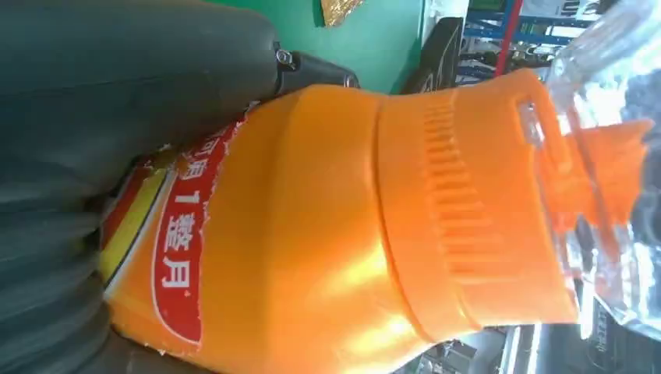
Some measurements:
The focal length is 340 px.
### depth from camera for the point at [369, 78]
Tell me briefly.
From the lens, the point at [369, 78] is about 24.4 inches away.

